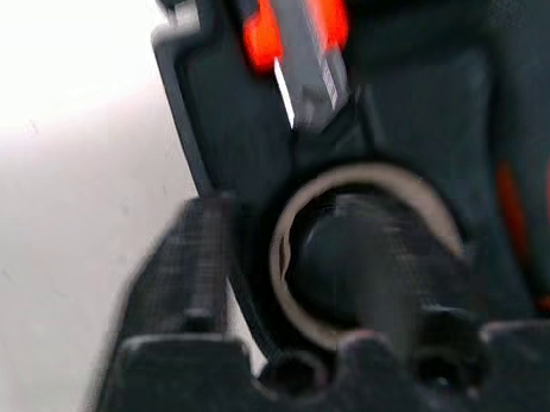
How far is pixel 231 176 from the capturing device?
0.125 metres

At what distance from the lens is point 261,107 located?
125mm

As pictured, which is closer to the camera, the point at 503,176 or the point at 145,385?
the point at 145,385

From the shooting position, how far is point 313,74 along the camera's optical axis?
4.51 inches

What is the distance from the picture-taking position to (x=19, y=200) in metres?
0.135

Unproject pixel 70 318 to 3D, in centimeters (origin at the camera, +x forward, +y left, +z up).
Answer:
(13.5, 6.0, -3.3)

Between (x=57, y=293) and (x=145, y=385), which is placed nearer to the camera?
(x=145, y=385)

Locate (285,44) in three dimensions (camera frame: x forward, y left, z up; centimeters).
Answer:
(11.3, -0.3, 3.9)

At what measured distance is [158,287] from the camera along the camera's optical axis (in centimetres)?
7.1

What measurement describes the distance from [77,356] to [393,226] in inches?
3.85

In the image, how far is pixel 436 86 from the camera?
4.84 inches

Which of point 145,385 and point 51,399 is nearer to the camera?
point 145,385

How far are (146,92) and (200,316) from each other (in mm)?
89

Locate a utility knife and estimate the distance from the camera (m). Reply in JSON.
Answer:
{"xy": [289, 1], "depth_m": 0.112}

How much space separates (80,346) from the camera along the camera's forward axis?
0.135 meters

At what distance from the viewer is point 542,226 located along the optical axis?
4.82 inches

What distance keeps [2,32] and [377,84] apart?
0.111 meters

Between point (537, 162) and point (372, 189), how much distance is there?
43mm
